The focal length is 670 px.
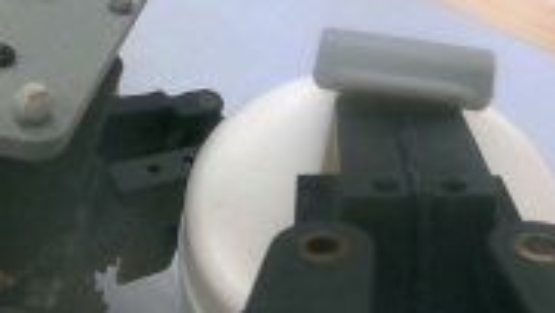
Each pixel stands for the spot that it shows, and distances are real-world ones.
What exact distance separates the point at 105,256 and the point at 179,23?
0.831 feet

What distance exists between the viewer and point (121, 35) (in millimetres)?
121

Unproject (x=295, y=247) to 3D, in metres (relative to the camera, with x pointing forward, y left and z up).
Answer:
(0.071, -0.002, -0.009)

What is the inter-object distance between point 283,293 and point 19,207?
70mm

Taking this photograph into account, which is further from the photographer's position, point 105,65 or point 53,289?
point 53,289

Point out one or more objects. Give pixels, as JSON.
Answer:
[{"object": "small white block", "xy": [403, 65]}]

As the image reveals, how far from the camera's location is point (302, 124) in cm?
13.8

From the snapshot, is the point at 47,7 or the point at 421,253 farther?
the point at 47,7

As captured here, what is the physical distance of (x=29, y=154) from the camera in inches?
3.83

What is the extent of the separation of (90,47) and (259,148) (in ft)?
0.117

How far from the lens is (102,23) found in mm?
122

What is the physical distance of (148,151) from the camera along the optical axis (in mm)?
194

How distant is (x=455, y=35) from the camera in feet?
1.231

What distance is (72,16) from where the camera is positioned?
0.397ft

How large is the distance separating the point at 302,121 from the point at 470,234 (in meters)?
0.065

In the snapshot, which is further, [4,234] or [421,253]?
[4,234]

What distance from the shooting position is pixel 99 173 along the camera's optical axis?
6.40 inches

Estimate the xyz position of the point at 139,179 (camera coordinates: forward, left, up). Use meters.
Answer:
(0.171, 0.034, -0.005)
